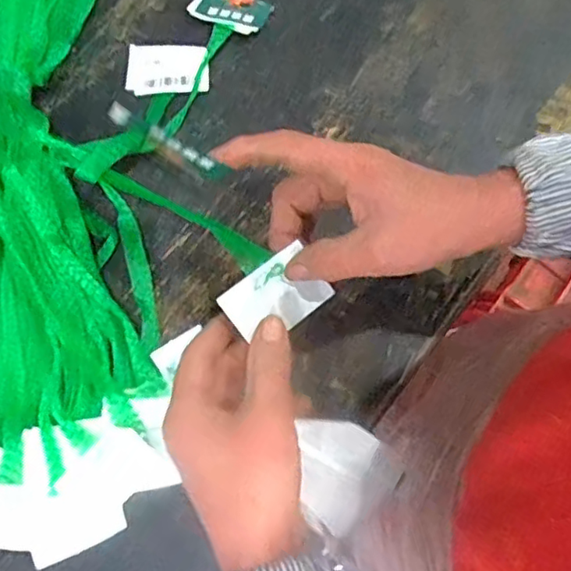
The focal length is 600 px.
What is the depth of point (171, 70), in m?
0.490
